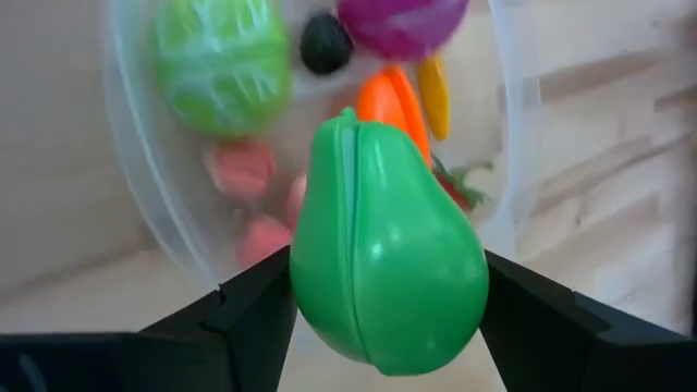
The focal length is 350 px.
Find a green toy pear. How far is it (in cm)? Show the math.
Pixel: (380, 256)
Edge pixels: (311, 163), (452, 360)
Apparent span = sqrt((452 - 311)**2 + (360 - 163)**2) = 242 px
Real span ~ 5.7 cm
Depth = focal length * real span / apparent span = 350 * 5.7 / 242 = 8.2 cm
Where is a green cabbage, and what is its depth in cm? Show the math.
Pixel: (223, 65)
Edge pixels: (156, 68), (289, 68)
Apparent span = 289 - 156 = 133 px
Real span ~ 4.4 cm
Depth = focal length * real span / apparent span = 350 * 4.4 / 133 = 11.6 cm
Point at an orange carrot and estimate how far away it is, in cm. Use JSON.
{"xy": [393, 103], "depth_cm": 16.2}
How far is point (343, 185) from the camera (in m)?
0.08
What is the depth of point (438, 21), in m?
0.15
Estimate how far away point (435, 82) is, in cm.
18.6
